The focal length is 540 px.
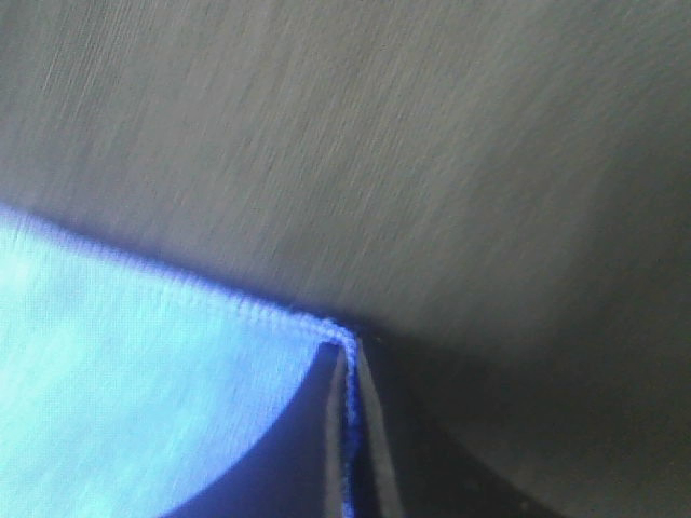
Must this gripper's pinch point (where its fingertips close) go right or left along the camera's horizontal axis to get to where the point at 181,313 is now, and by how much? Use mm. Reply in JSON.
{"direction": "left", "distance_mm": 35}

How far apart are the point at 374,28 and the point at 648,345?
7.6cm

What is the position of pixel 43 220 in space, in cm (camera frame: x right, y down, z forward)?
(-6.6, -0.4, 12.0)

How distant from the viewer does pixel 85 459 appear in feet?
0.41

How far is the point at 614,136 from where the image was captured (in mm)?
95

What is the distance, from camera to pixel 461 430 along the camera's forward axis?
103 millimetres

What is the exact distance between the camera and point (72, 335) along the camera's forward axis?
0.12 meters

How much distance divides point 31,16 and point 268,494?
0.11 meters

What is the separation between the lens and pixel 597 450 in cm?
9.8

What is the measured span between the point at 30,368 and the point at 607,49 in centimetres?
13.6

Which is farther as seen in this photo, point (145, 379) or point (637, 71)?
point (145, 379)

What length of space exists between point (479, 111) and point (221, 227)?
0.183 ft

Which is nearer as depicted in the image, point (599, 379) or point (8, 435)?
point (599, 379)

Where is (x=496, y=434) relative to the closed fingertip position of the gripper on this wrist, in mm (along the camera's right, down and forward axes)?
(28, 5, -19)

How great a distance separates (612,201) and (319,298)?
57mm

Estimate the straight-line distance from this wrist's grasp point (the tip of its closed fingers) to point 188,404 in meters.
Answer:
0.04

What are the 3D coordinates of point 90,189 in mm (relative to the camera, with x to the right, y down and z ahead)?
(-54, -11, 116)

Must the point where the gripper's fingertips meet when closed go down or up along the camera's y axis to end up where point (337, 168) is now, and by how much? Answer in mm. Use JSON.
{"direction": "up", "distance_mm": 45}

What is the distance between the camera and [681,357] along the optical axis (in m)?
0.10

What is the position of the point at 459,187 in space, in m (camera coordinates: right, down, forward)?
(0.021, -0.010, 0.100)

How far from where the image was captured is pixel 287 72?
4.14 inches

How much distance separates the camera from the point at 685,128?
93mm

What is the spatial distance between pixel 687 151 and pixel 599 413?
0.05m

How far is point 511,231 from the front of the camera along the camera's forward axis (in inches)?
3.95
